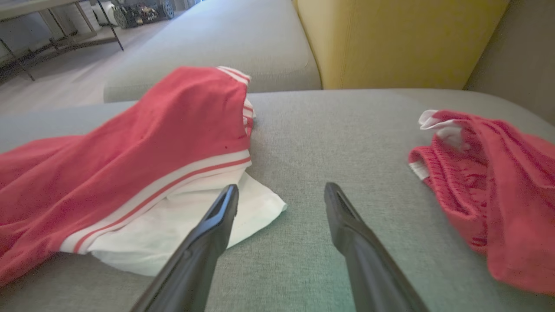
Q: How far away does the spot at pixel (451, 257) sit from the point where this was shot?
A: about 14.7 cm
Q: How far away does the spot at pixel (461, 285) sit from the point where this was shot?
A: about 13.5 cm
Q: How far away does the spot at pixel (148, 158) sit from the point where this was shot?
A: about 16.0 cm
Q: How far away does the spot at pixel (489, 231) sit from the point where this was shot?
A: about 13.0 cm
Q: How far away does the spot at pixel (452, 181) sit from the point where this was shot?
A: about 15.9 cm
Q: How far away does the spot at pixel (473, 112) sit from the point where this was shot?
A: about 28.5 cm
